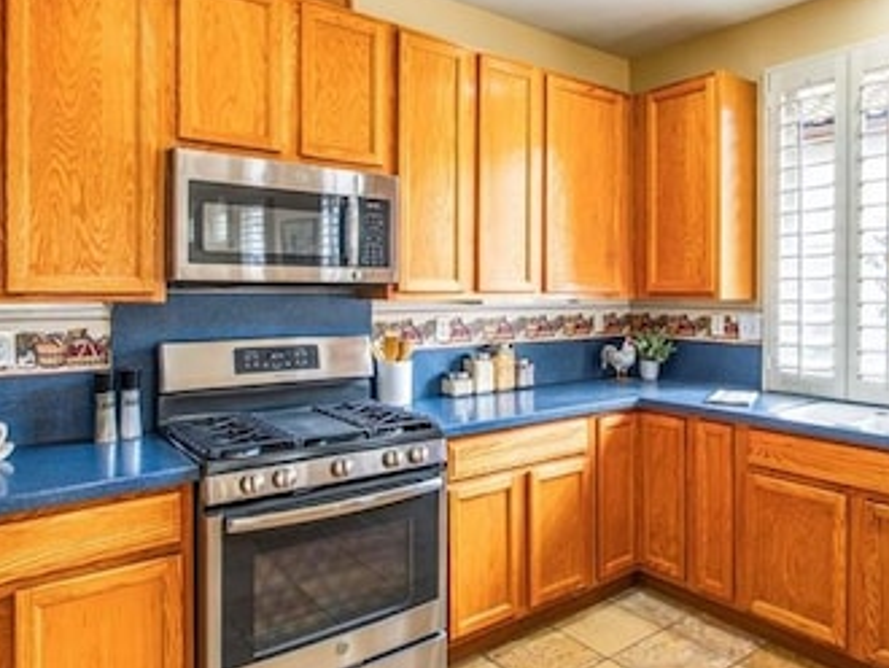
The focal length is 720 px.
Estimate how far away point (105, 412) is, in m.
2.162
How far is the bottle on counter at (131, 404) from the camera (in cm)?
220.1
